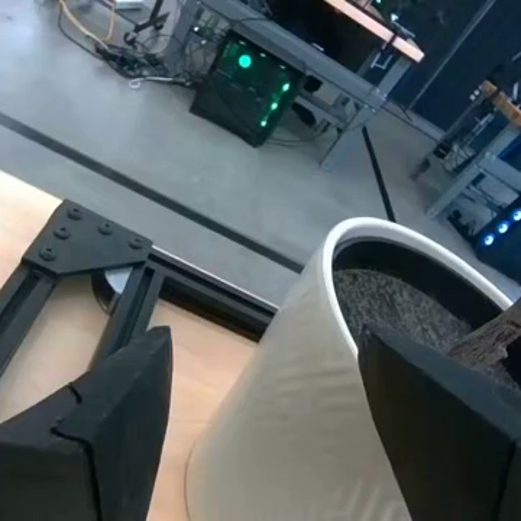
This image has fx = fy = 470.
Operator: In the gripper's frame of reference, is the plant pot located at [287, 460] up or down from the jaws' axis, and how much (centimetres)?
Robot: Down by 5.5 cm.
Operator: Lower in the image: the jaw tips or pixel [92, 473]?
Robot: Pixel [92, 473].
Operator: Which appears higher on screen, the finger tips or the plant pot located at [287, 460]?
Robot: The finger tips.
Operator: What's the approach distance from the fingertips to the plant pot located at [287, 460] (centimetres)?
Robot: 2.3 cm.
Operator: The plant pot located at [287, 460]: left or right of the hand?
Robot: Right.
